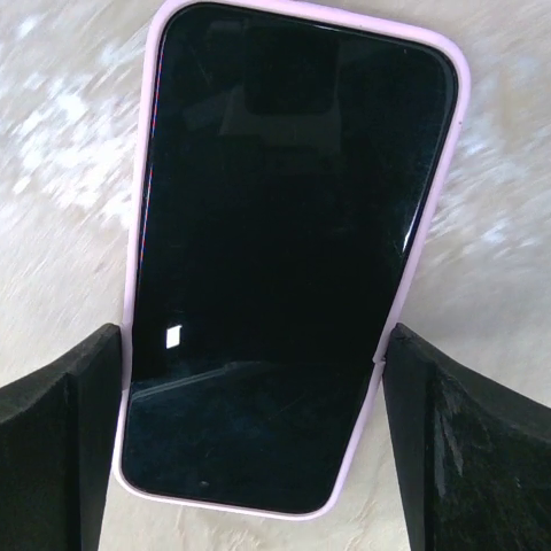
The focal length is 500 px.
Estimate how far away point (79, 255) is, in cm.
14.6
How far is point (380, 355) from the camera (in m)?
0.15
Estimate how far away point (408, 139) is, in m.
0.12
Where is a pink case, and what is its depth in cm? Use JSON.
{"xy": [378, 25], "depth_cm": 11.6}
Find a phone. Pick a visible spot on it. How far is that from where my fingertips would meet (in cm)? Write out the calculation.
Where the fingertips would meet: at (255, 334), depth: about 15.0 cm
Phone: at (303, 103), depth: about 12.2 cm
Ahead = object depth - fingertip depth = 12.2 - 15.0 = -2.8 cm
Right of the fingertips: about 1.2 cm
Down from the fingertips: about -5.9 cm
Distance = sqrt(ahead^2 + right^2 + down^2) = sqrt((-2.8)^2 + 1.2^2 + (-5.9)^2) = 6.6 cm
